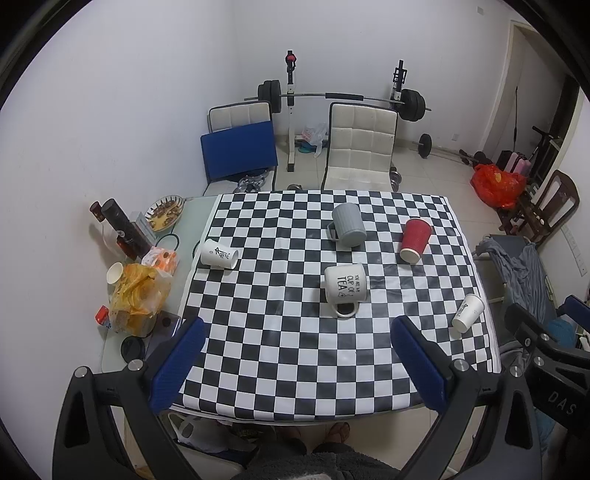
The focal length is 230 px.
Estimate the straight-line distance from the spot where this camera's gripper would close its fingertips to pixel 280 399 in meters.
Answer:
0.412

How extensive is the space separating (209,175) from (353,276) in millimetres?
1180

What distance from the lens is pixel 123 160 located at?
0.577 metres

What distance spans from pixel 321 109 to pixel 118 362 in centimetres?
248.6

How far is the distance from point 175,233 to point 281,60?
1.978 metres

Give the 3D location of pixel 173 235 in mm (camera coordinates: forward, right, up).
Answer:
(706, -429, 52)

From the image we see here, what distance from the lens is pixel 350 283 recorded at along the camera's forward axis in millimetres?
486

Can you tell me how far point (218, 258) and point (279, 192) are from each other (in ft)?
1.135

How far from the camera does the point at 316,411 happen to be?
402 millimetres

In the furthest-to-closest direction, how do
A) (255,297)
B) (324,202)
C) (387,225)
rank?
(324,202) > (387,225) > (255,297)

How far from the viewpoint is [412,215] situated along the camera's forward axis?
711 mm

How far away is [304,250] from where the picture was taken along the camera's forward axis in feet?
2.114

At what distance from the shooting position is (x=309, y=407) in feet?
1.339

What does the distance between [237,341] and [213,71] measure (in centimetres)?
165.7

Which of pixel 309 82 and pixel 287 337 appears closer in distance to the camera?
pixel 287 337

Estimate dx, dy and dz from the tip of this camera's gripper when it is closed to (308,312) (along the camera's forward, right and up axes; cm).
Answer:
(41.0, 3.1, -11.5)

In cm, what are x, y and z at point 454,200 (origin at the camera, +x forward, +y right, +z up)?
(181.9, 157.1, 49.6)

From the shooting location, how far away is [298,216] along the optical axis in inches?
28.30

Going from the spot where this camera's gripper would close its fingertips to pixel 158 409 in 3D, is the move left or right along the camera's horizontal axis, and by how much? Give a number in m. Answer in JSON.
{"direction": "left", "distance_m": 0.054}

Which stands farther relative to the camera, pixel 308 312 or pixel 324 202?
pixel 324 202

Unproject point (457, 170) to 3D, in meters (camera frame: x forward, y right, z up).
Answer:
(2.131, 1.973, 0.979)

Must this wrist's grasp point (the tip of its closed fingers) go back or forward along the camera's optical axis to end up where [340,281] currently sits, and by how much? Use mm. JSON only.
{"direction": "forward", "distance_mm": 359}

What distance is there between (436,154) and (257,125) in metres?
2.344

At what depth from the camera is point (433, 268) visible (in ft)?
1.941

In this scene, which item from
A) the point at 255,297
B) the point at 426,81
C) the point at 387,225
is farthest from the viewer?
the point at 426,81

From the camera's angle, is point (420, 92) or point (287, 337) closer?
point (287, 337)

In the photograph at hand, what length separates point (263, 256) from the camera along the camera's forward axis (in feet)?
2.099
